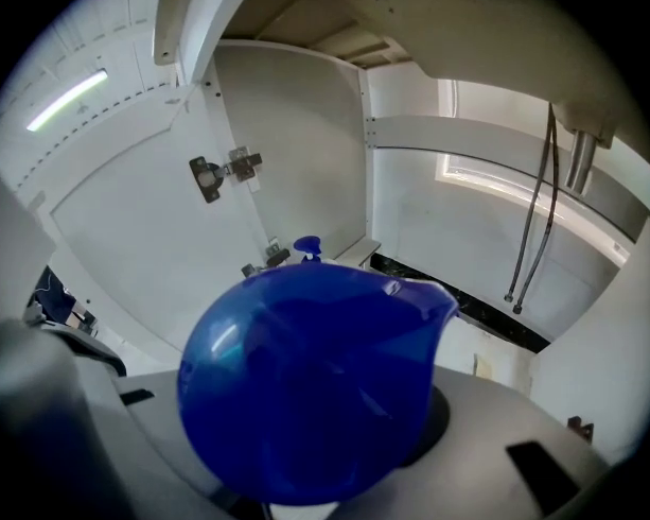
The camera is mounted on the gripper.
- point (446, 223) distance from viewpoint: 41.8cm
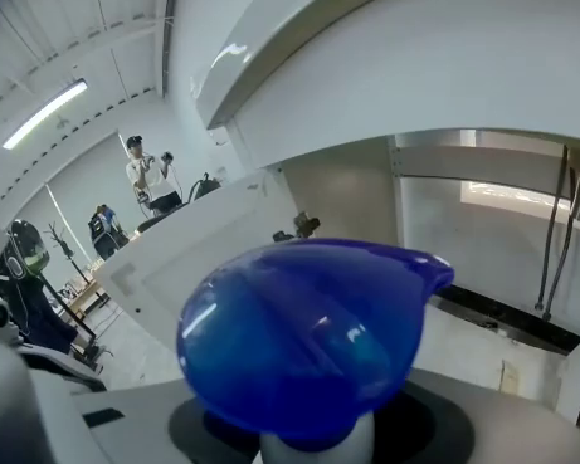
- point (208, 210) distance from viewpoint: 26.3cm
